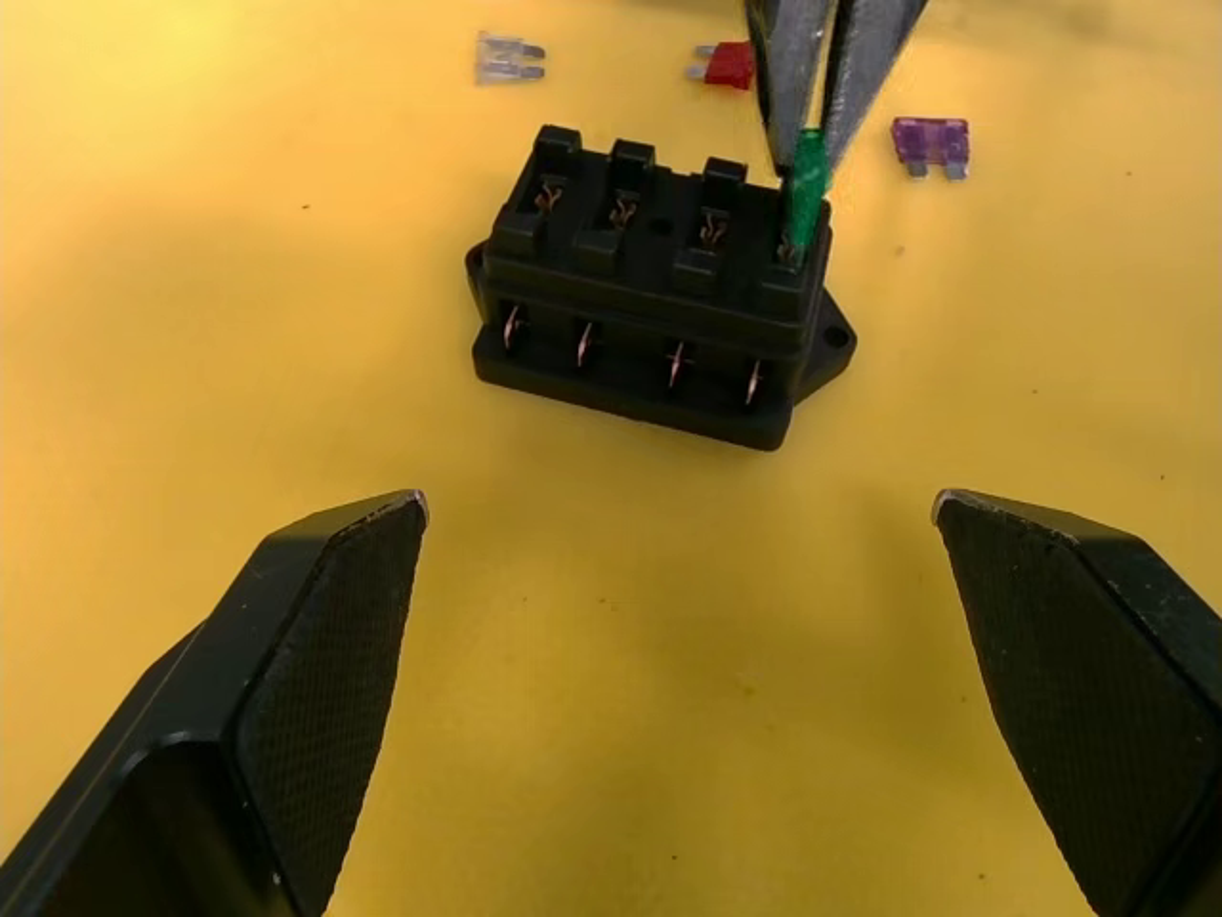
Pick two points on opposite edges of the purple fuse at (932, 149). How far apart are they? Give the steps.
Actual size ≈ 1.9 cm
Opposite edges: (894, 149), (969, 149)
Apparent size = 969 − 894 = 75 px
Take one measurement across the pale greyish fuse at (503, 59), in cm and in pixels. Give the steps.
Actual size ≈ 1.9 cm
Opposite edges: (476, 59), (545, 59)
Apparent size = 545 − 476 = 69 px
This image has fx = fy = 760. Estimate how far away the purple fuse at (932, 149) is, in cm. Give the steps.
Distance = focal length × actual size / apparent size = 760 × 1.9 / 75 = 19.3 cm
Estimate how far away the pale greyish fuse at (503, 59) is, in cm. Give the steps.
Distance = focal length × actual size / apparent size = 760 × 1.9 / 69 = 20.9 cm
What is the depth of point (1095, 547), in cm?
7.4
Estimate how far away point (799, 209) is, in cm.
13.0
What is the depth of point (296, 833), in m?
0.06
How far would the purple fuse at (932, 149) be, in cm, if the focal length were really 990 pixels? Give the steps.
Distance = focal length × actual size / apparent size = 990 × 1.9 / 75 = 25.1 cm
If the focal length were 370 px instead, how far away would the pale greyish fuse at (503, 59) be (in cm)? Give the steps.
Distance = focal length × actual size / apparent size = 370 × 1.9 / 69 = 10.2 cm
